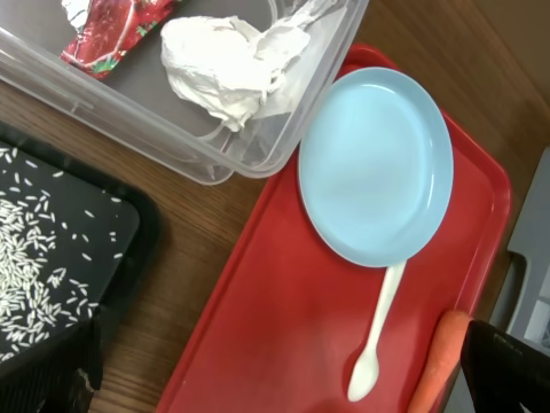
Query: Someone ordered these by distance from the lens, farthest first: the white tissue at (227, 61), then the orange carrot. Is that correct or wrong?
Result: wrong
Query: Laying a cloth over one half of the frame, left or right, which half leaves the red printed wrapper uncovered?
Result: right
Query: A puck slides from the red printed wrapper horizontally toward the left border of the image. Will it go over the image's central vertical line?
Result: no
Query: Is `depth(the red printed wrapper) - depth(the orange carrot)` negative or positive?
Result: negative
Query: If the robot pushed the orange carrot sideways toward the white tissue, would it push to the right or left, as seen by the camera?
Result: left
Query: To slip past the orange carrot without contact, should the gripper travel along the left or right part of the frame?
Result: left
